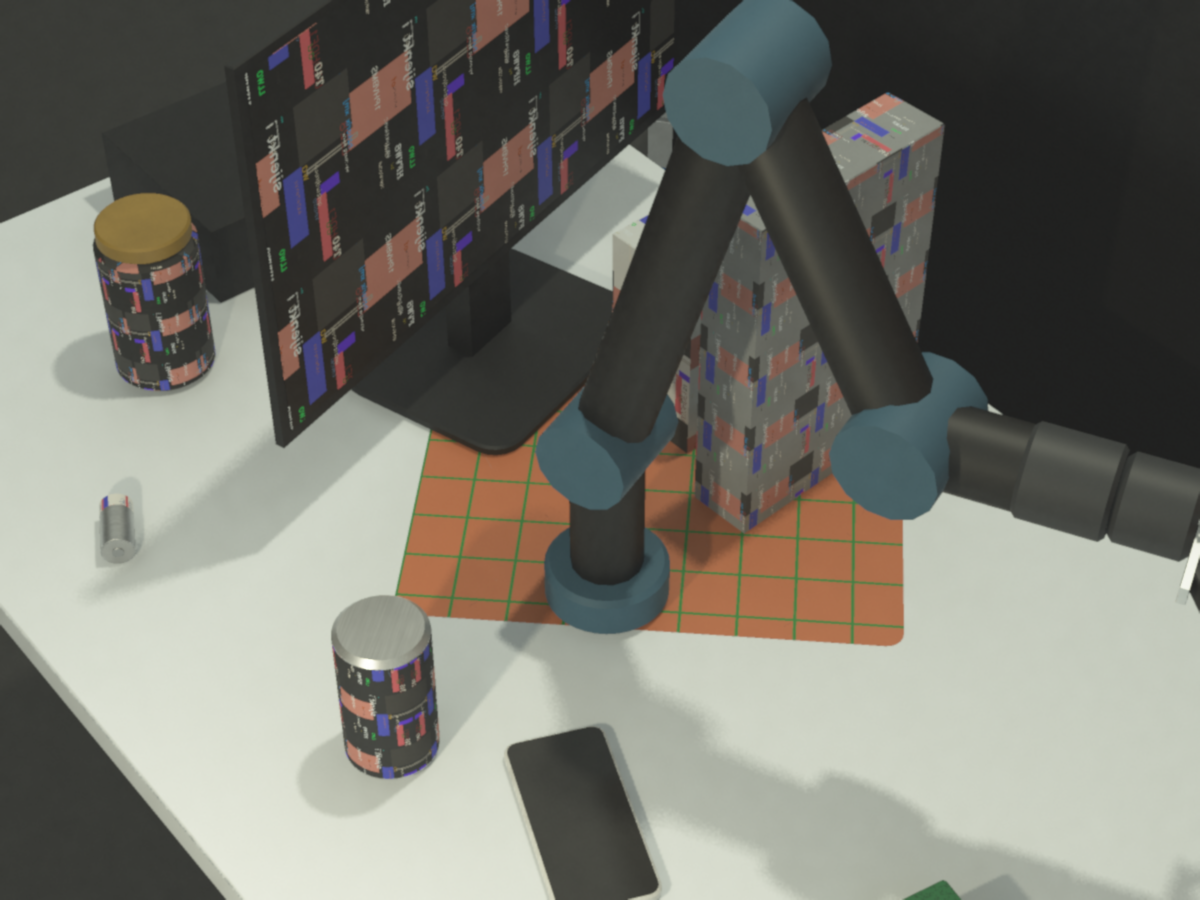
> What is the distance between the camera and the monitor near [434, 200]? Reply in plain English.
Somewhere near 1.69 m.
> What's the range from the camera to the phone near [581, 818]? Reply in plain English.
It's 1.52 m away.
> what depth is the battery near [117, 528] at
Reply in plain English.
The depth is 1.69 m.
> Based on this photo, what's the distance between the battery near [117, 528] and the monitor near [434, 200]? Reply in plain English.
roughly 0.34 m
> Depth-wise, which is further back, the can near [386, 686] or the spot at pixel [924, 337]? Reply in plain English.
Probably the spot at pixel [924, 337].
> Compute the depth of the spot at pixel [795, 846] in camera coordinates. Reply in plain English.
Maybe 1.51 m.
